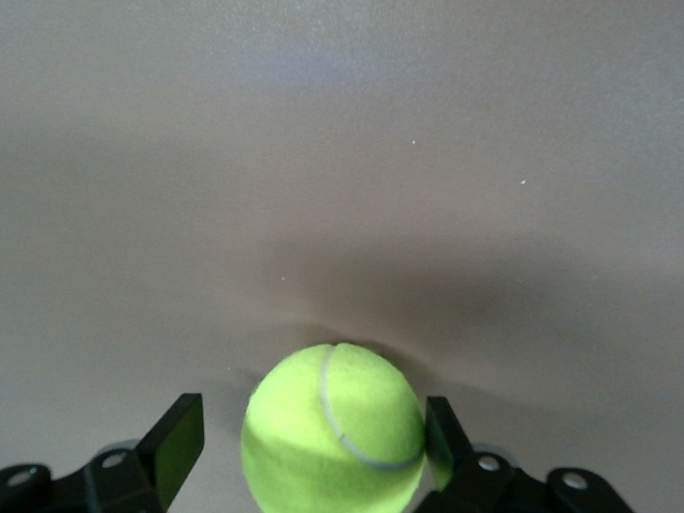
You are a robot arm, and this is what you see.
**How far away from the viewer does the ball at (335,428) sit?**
12.5 cm

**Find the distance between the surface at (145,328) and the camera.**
17.1 cm

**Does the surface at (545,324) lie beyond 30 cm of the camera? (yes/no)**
no

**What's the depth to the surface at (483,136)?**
13.8 cm

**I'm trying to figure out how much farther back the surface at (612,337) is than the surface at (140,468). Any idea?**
4.3 cm

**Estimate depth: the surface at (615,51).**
12.7 cm

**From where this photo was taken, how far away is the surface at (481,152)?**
13.9 cm

